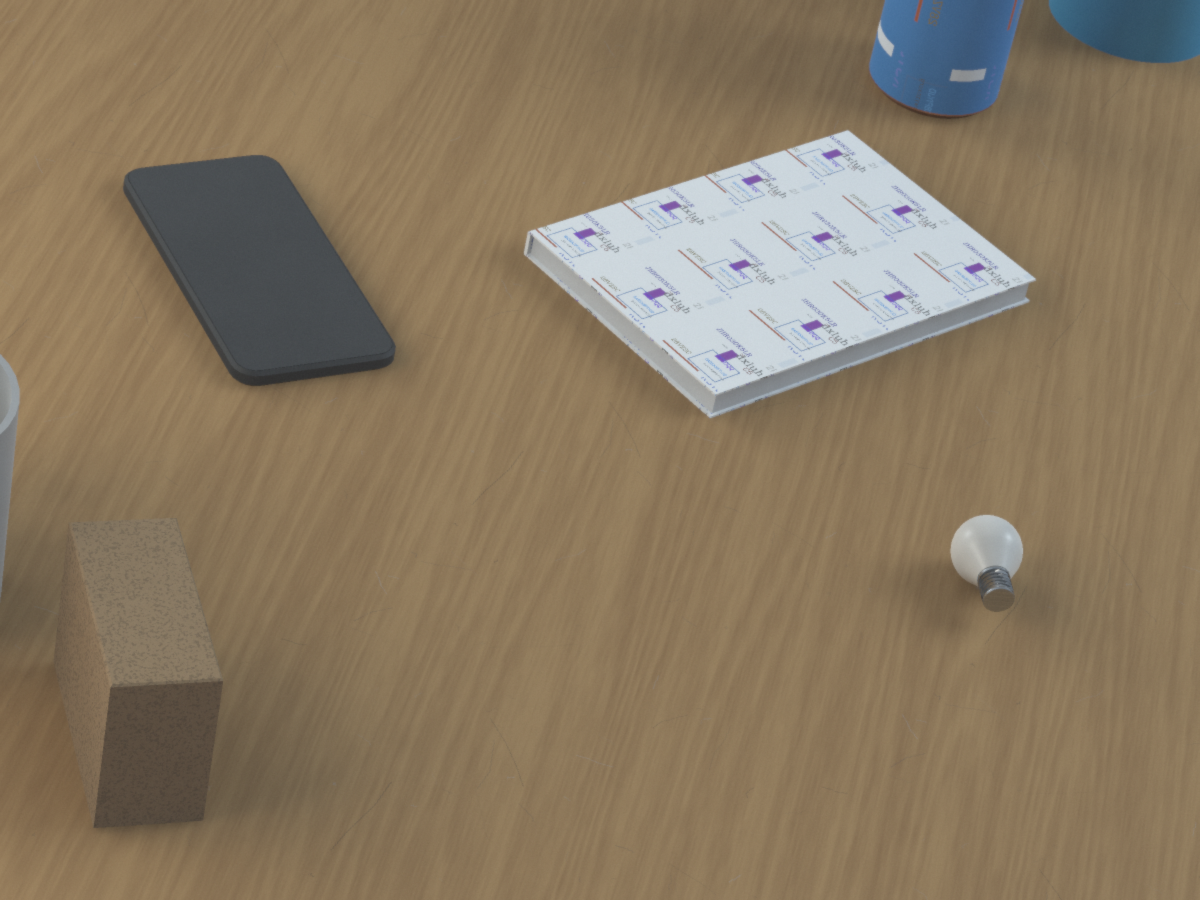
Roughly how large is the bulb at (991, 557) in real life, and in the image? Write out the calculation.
Actual size ≈ 3.3 cm
Endpoints: (965, 523), (1011, 583)
Size in pixels = √((1011 - 965)² + (583 - 523)²) = 76 px
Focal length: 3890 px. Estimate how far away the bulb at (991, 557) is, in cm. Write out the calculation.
Distance from the camera = focal length × actual size / size in pixels = 3890 × 3.3 / 76 = 168.9 cm
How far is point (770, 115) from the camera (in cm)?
190.2
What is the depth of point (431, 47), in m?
1.90
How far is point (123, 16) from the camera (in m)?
1.87
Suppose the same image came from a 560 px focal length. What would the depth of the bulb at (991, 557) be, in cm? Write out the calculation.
Distance from the camera = focal length × actual size / size in pixels = 560 × 3.3 / 76 = 24.3 cm
